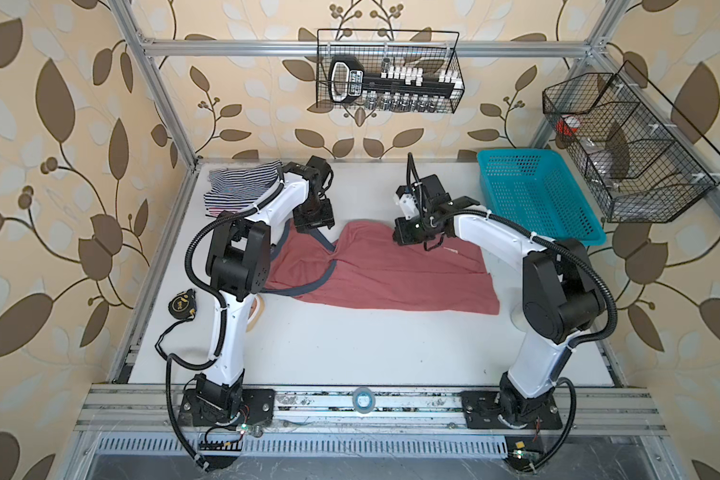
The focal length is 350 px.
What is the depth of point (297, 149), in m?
1.23
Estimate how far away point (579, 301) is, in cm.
49.3
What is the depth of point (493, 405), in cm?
75.2
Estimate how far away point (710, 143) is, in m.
0.62
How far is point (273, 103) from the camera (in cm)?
108.6
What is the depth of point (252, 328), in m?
0.87
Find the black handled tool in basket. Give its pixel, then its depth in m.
(347, 79), 0.847 m
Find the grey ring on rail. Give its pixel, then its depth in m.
(363, 399), 0.766 m
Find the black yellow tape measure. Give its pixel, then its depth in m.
(183, 305), 0.875 m
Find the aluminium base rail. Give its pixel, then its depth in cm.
(613, 429), 74.8 cm
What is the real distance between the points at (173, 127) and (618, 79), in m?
1.22
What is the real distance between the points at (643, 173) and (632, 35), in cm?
40.0
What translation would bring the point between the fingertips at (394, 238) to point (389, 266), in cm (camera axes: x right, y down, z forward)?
-1.2, 7.9, 2.4
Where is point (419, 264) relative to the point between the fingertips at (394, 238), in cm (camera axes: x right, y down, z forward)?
7.2, 7.6, 2.9
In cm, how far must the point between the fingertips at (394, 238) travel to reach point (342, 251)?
15.3
